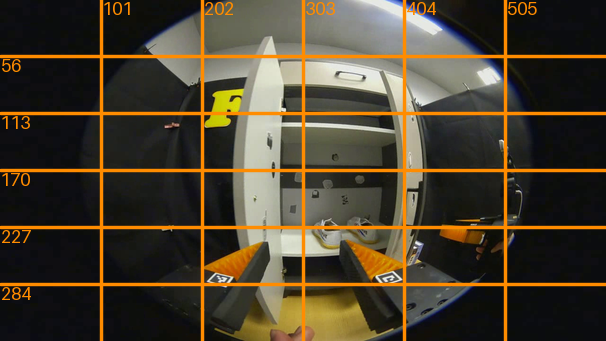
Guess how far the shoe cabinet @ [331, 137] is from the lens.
It's roughly 58.8 cm from the lens.
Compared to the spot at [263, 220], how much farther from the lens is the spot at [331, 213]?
Close to 46.4 cm.
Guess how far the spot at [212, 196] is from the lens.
Looks like 76.3 cm.
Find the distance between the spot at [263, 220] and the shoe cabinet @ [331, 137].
I'd say 46.9 cm.
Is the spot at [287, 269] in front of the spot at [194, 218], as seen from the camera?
Yes
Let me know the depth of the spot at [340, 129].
About 48.5 cm.
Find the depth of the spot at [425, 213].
Around 80.6 cm.
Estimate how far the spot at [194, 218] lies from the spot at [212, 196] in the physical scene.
Best guess: 22.4 cm.
